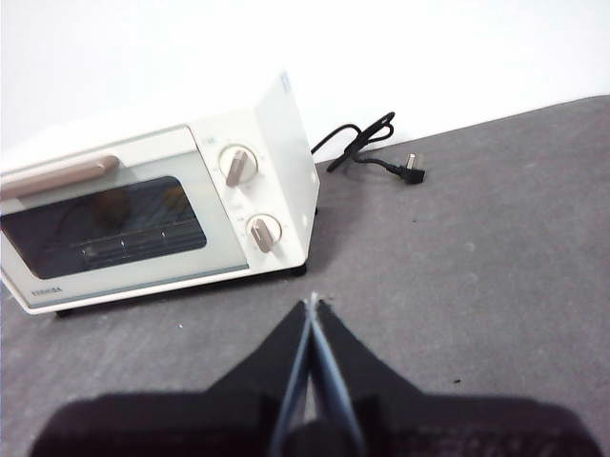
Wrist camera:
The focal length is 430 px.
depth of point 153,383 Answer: 40.1 centimeters
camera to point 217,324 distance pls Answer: 45.0 centimeters
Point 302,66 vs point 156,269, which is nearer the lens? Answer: Point 156,269
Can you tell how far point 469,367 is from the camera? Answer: 32.5 centimeters
